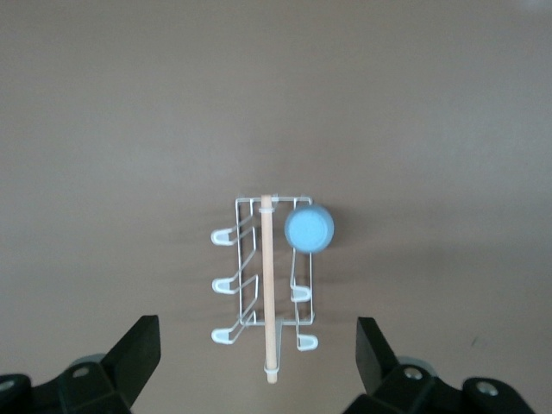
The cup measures 0.067 metres across.
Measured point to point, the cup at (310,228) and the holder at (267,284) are 0.090 metres apart.
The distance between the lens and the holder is 0.433 metres.
